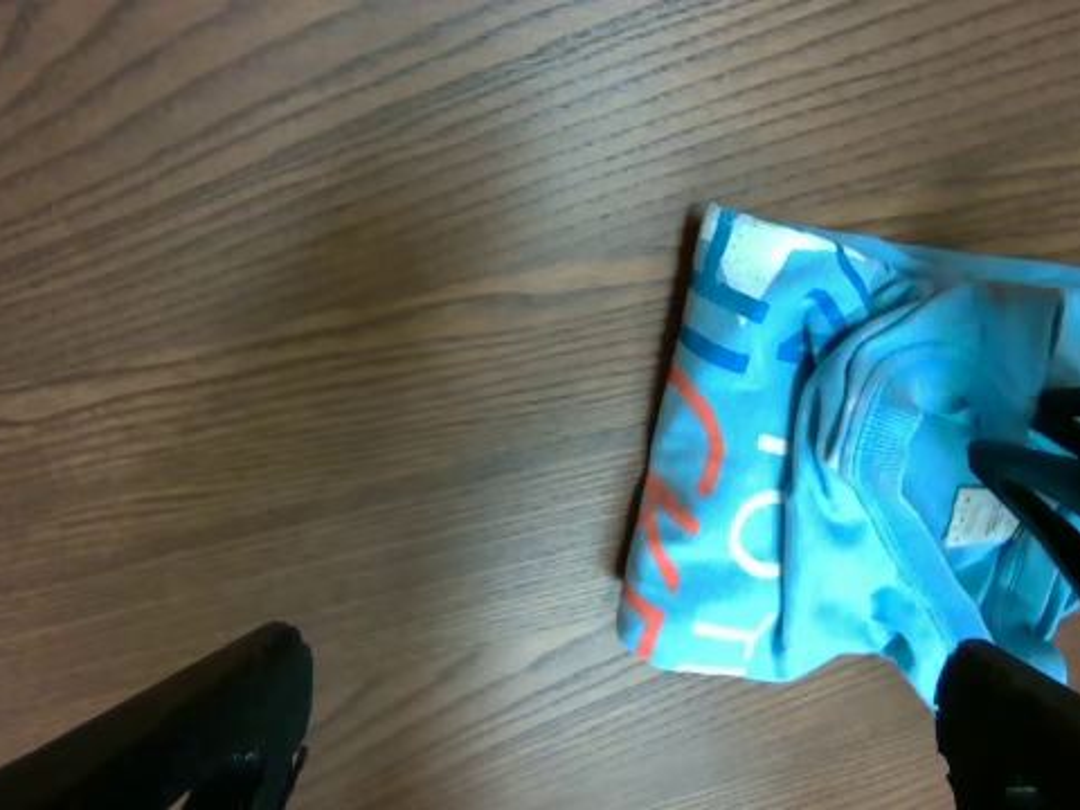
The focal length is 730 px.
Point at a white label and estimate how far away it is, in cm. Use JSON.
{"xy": [984, 525], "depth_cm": 31.1}
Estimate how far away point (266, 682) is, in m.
0.084
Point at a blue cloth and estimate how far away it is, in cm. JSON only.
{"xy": [876, 349], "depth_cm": 27.7}
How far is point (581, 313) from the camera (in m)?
0.298
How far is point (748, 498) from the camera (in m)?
0.304
